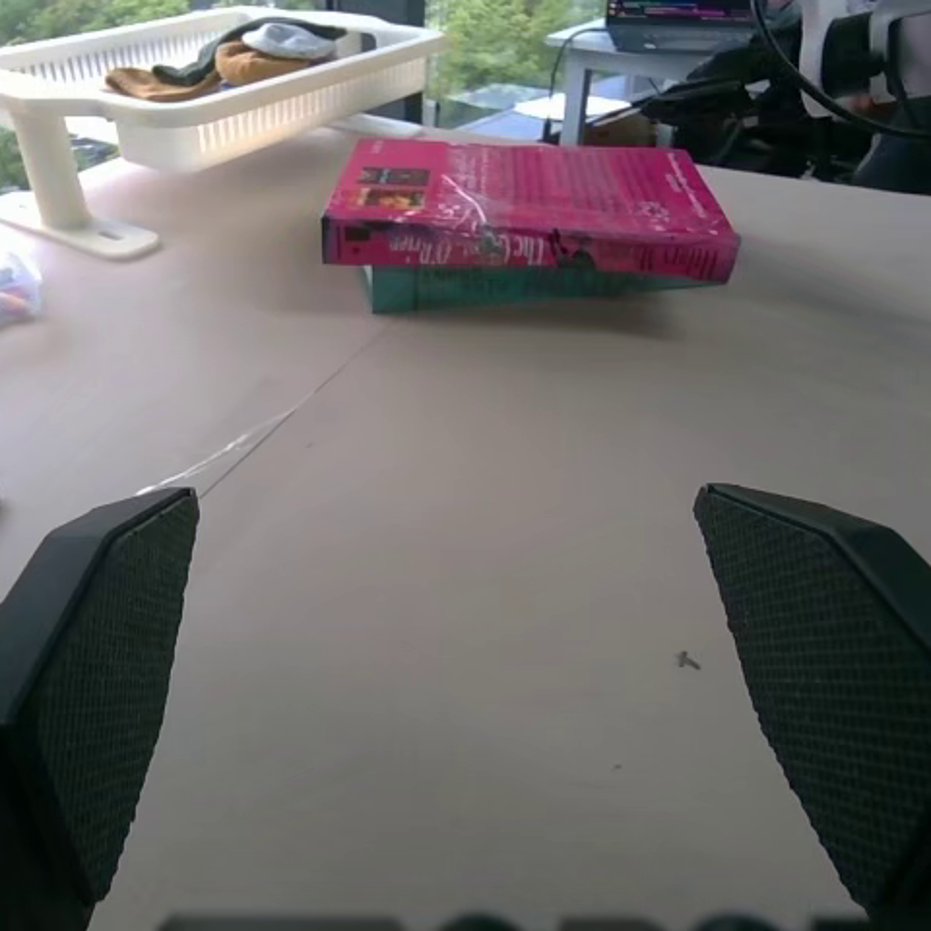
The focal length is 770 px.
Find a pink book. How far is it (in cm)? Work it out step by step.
Position in the image: (417, 202)
Opposite edges: (331, 198), (724, 216)
Size in pixels = sqrt((724 - 331)**2 + (216 - 198)**2) = 393 px
Real size ~ 23.0 cm
Distance = focal length * real size / size in pixels = 770 * 23.0 / 393 = 45.1 cm
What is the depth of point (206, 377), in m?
0.389
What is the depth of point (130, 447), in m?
0.344
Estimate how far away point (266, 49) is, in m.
0.616
